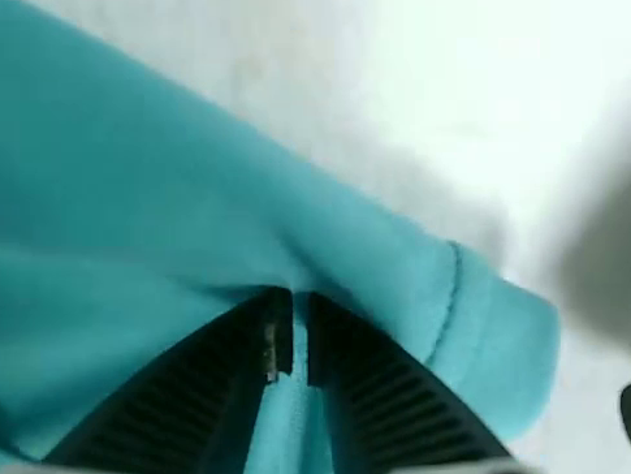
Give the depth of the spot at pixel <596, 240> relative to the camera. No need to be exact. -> 6 inches
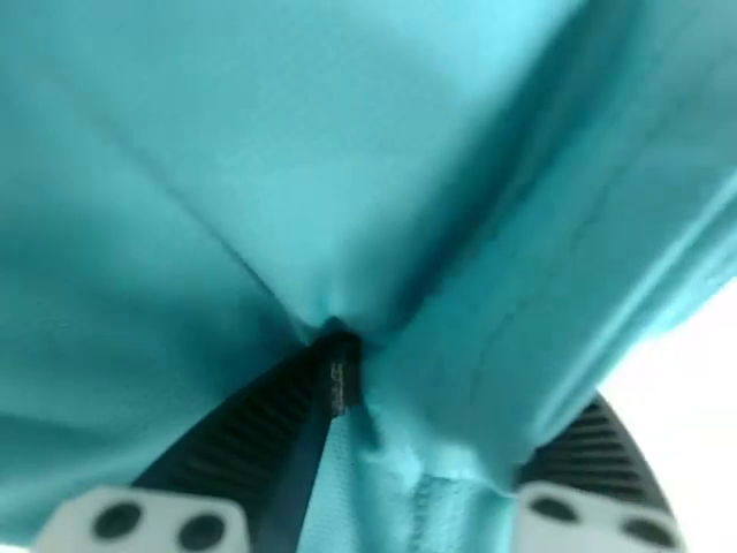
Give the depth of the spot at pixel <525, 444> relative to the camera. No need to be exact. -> 4 inches
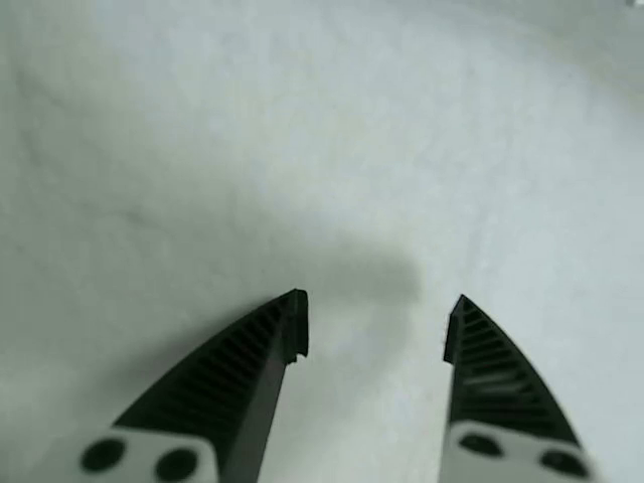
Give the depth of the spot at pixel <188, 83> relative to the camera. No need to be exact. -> 5 inches
